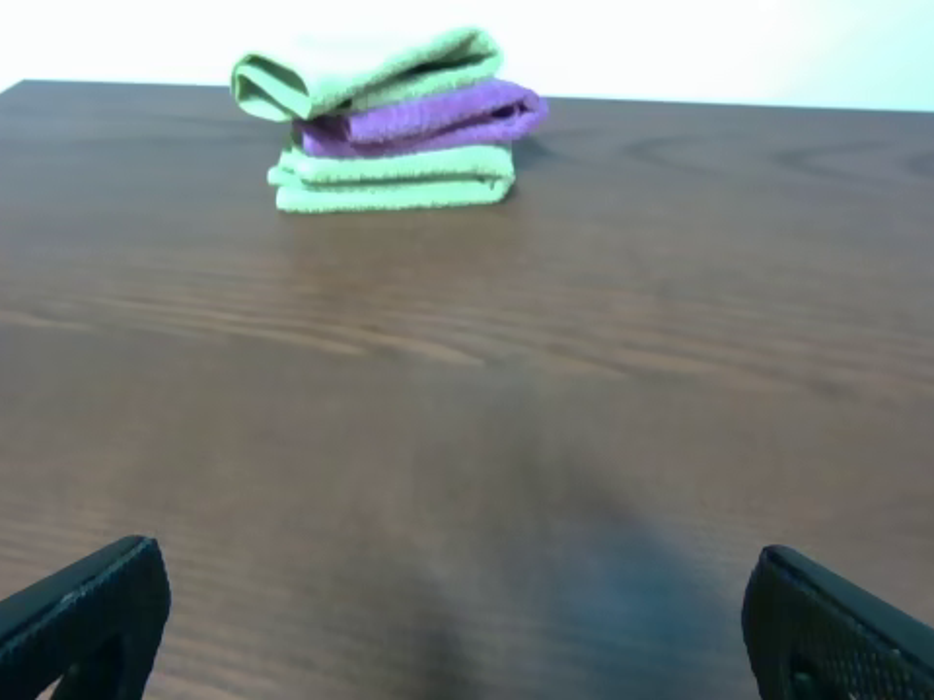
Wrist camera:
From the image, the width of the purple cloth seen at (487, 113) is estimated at 3.2cm.
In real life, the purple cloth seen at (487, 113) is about 16.2cm long.
